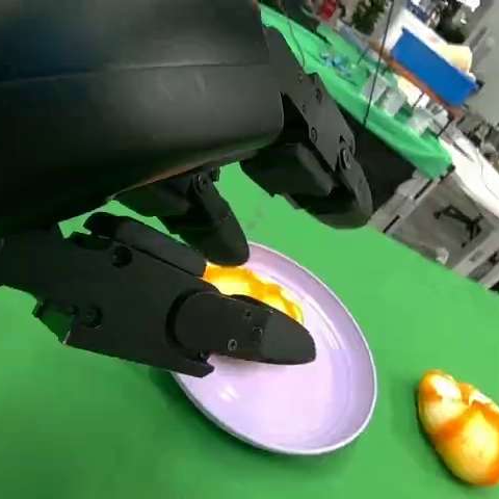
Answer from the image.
Which one's nearer, the plate at (316, 412) or the blue box at (431, 67)?
a) the plate
b) the blue box
a)
Roughly how long would you say the blue box at (431, 67) is?
a) 0.145 m
b) 0.380 m
c) 0.234 m
c)
